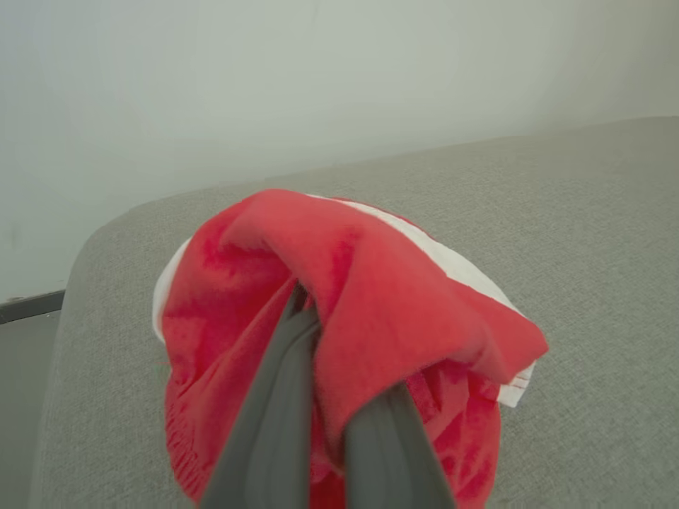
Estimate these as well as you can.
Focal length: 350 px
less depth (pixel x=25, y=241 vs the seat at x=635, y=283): the seat at x=635, y=283
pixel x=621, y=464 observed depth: 18.1 cm
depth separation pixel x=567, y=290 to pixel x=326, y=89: 31.7 cm
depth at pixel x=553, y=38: 65.1 cm
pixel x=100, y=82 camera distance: 47.1 cm
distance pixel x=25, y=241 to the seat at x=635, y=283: 81.3 cm
